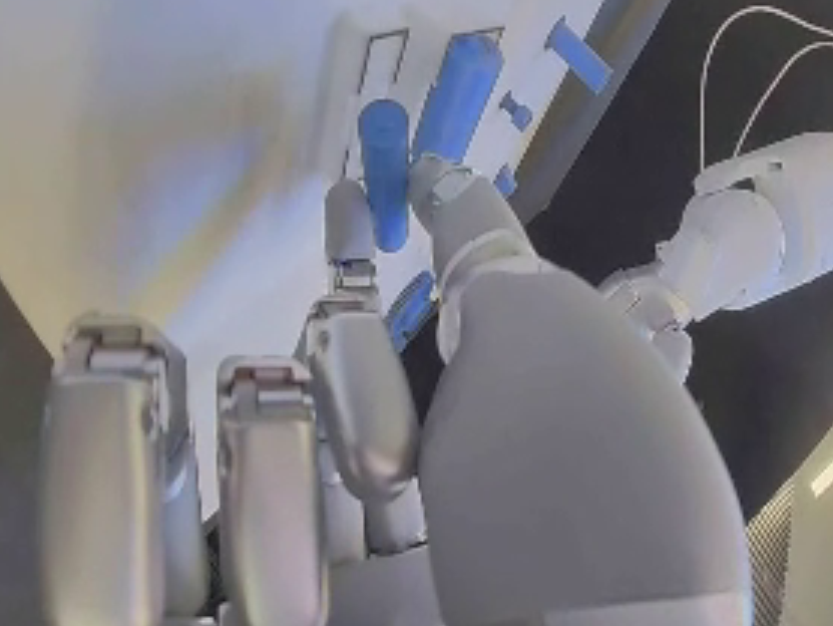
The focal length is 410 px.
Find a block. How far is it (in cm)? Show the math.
Position in the image: (452, 97)
Edge pixels: (434, 85), (485, 105)
Apparent size = √((485 - 434)² + (105 - 85)²) = 55 px
Real size ≈ 2.1 cm
Distance from the camera = focal length × real size / apparent size = 410 × 2.1 / 55 = 15.7 cm
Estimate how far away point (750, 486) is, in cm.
91.6
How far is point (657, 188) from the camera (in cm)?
69.6
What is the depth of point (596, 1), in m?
0.276
